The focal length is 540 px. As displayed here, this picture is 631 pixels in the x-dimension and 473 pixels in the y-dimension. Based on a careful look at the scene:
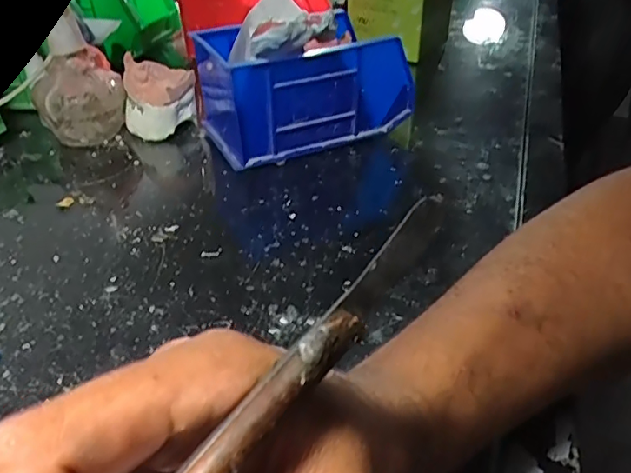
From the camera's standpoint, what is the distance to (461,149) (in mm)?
467

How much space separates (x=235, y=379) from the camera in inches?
4.88

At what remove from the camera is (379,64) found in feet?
1.493

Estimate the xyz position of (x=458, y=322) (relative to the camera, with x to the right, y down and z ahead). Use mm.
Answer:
(55, 33, 209)

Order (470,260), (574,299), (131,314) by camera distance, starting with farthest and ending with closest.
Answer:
1. (470,260)
2. (131,314)
3. (574,299)

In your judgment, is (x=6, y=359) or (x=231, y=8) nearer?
(x=6, y=359)

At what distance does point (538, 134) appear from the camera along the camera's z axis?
481 mm

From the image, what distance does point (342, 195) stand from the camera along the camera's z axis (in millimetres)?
415

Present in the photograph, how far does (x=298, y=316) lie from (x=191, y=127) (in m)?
0.278

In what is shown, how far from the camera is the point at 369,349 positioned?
0.292 metres

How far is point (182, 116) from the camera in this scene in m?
0.499

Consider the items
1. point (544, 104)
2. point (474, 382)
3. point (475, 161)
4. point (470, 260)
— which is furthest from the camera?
point (544, 104)

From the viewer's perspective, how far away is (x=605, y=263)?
0.240 metres

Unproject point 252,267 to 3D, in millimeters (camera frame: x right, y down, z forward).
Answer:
(-41, 20, 348)

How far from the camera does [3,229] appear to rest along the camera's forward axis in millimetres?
385

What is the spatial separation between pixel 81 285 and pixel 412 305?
203 mm

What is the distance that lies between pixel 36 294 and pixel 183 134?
22.8 cm

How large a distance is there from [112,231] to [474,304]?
0.865ft

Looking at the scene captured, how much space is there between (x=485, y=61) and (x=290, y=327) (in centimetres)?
53.4

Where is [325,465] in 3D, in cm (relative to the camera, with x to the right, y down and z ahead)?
(0.2, 5.5, 13.0)

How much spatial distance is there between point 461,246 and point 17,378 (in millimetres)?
271

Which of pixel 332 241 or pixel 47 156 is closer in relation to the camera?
pixel 332 241

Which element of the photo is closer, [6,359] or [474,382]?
[474,382]
